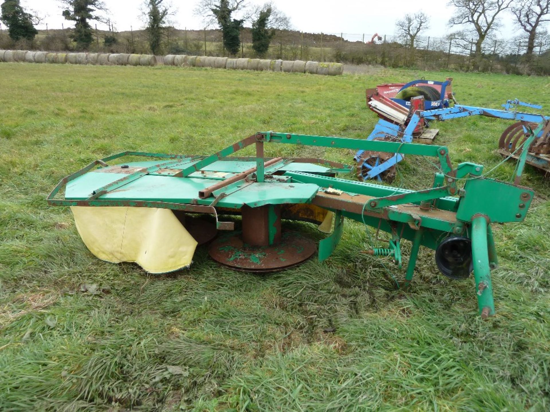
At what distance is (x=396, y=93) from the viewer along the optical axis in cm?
1000

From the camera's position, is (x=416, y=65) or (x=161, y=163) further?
(x=416, y=65)

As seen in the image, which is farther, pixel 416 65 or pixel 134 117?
pixel 416 65

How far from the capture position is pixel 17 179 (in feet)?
17.3

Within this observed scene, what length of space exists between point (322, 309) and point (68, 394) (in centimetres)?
160

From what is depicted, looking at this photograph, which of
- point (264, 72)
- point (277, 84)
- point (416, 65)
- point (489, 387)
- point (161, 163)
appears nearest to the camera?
point (489, 387)

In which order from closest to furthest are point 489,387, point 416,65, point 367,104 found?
point 489,387 → point 367,104 → point 416,65

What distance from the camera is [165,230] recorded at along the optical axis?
9.80 ft

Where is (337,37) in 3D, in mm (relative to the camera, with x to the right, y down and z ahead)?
(6098, -16605, 38375)

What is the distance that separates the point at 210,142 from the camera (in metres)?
7.29

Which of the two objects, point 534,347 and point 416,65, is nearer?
point 534,347

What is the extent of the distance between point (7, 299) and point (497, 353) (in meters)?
3.18

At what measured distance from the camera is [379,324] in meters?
2.46

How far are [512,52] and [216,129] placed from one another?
28526 mm

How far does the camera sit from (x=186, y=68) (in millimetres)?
23484

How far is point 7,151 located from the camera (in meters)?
6.38

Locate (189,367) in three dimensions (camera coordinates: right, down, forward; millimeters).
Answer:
(-487, 923, 2223)

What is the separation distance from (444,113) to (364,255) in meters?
3.84

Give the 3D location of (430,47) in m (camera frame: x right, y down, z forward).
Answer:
(12.22, -12.45, 30.69)

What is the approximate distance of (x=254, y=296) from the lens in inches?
114

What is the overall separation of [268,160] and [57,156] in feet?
13.4

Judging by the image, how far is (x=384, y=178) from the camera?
5477 millimetres

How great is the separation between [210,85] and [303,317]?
44.7 feet
